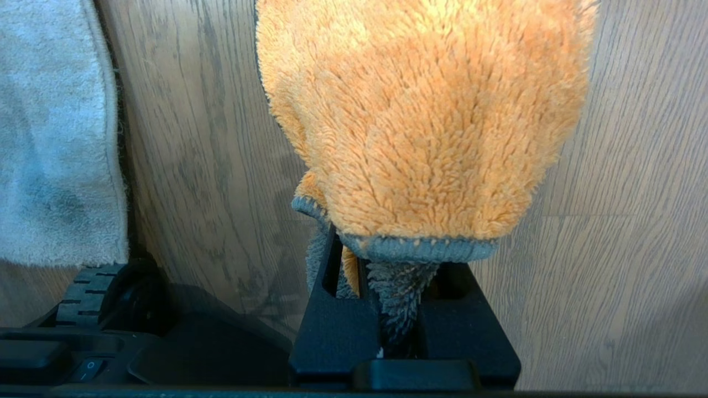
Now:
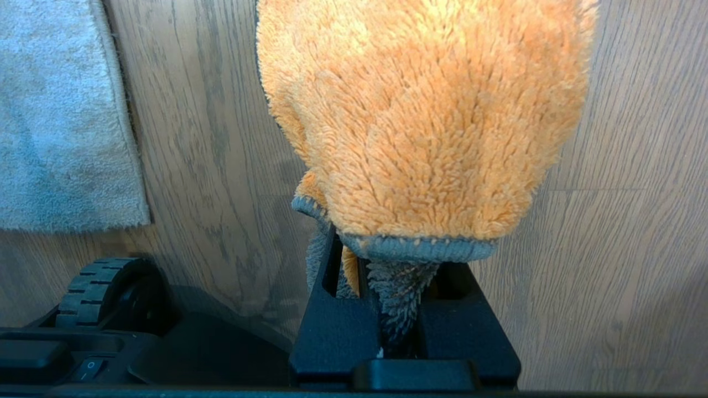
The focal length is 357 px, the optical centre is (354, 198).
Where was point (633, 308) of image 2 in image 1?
[625, 327]
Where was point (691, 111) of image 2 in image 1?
[678, 142]
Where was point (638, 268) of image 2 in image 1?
[629, 290]
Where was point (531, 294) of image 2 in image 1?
[526, 314]
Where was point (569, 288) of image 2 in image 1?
[562, 308]
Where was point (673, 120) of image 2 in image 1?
[661, 150]
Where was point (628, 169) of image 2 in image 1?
[618, 196]
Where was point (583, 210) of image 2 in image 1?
[576, 235]
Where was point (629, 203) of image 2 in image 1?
[620, 228]
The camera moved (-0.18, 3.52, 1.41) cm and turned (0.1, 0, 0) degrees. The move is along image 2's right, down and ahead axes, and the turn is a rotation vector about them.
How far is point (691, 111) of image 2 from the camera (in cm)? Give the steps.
In image 1: (678, 142)
Lens distortion: small
Corrected for the turn = (678, 142) rotated by (-0.1, 0, 0) degrees = (678, 143)
Shift in y = 143 - 111 = 32 px
Pixels from centre = 143 - 198 = -55 px
Depth = (focal length * move down - pixels from centre * move ahead) / shift = (357 * 3.52 - (-55) * 1.41) / 32 = (1256.64 - (-77.55)) / 32 = 1334.19 / 32 = 41.7 cm
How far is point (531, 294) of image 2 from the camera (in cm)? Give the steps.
In image 1: (526, 314)
Lens distortion: small
Corrected for the turn = (526, 314) rotated by (-0.1, 0, 0) degrees = (526, 315)
Shift in y = 315 - 294 = 21 px
Pixels from centre = 315 - 198 = 117 px
Depth = (focal length * move down - pixels from centre * move ahead) / shift = (357 * 3.52 - 117 * 1.41) / 21 = (1256.64 - 164.97) / 21 = 1091.67 / 21 = 52.0 cm
